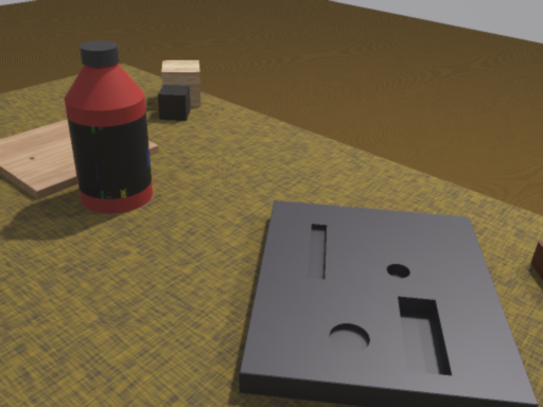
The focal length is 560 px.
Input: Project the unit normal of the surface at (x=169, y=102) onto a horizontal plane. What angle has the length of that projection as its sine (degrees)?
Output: ~90 degrees
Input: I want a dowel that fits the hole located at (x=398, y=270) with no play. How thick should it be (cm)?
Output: ~1.7 centimeters
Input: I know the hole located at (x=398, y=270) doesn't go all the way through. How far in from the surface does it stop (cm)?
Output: ~0.8 centimeters
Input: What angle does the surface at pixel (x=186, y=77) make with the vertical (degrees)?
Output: ~2 degrees
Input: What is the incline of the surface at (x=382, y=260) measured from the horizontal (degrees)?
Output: ~0 degrees
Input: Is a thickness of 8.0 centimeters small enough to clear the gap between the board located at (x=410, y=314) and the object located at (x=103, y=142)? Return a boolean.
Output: true
